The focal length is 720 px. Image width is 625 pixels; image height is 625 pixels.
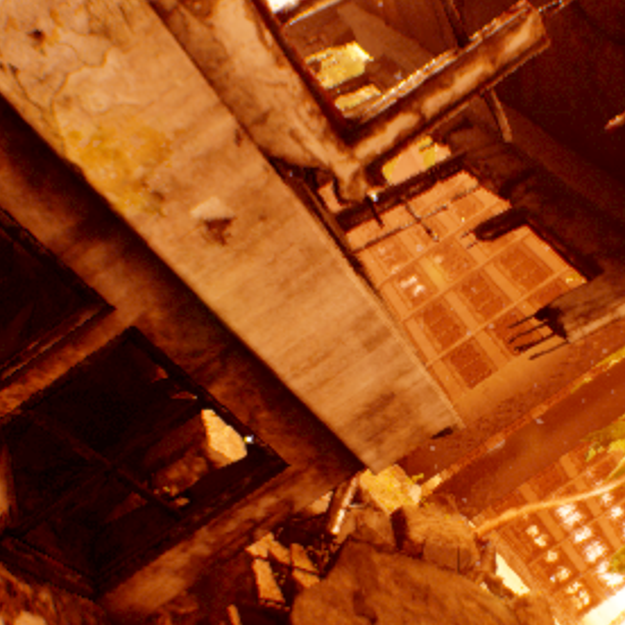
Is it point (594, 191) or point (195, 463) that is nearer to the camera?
point (594, 191)

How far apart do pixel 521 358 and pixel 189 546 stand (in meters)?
19.0

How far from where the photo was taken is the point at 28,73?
3.29 metres

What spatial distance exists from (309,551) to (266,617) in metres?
3.08

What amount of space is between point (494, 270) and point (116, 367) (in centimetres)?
4017

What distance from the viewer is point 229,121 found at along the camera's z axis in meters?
3.51

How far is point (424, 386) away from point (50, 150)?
2.31 meters

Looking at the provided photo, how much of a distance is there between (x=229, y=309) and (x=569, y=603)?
53772mm

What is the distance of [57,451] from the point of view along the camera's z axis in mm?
6034

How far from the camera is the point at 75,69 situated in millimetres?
3315

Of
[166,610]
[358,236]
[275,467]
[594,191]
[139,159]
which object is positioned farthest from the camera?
[358,236]

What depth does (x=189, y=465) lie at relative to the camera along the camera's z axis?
819 centimetres

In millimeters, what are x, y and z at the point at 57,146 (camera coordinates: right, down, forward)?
(-1008, -657, 3438)

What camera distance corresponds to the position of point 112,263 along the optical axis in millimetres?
3861

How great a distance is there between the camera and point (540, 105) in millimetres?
6990

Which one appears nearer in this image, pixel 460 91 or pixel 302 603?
pixel 460 91

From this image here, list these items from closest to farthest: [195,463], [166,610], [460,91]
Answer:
[460,91] → [166,610] → [195,463]

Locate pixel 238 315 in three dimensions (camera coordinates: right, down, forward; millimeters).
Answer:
(-348, 44, 3985)

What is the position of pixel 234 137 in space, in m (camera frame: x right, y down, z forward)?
(-0.31, -0.76, 3.55)

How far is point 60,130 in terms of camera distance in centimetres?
341

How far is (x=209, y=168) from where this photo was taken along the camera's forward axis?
3.60 meters

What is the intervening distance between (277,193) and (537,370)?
19582mm

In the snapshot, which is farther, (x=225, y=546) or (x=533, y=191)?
(x=533, y=191)
